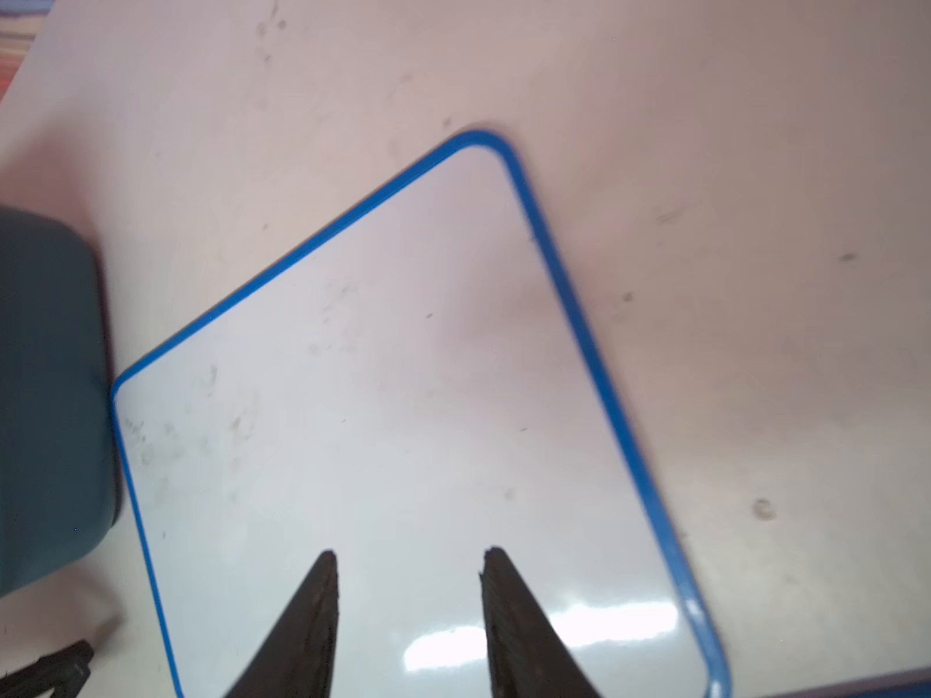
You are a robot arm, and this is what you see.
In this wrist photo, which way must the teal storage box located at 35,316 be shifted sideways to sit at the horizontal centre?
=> right
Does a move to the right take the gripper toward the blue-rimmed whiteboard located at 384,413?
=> nope
